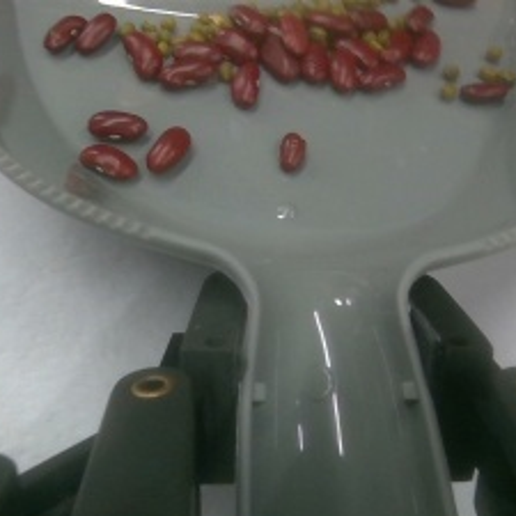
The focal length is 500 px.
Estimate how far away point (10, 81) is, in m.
0.133
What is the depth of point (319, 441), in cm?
7.3
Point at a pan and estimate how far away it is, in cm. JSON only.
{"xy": [434, 177], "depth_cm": 14.6}
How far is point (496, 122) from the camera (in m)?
0.164
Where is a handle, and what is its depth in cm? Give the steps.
Location: (345, 482)
Edges: (241, 410), (432, 410)
Size in the image = 432 - 241 = 191 px
True size ≈ 2.8 cm
Distance = focal length × true size / size in the image = 500 × 2.8 / 191 = 7.3 cm
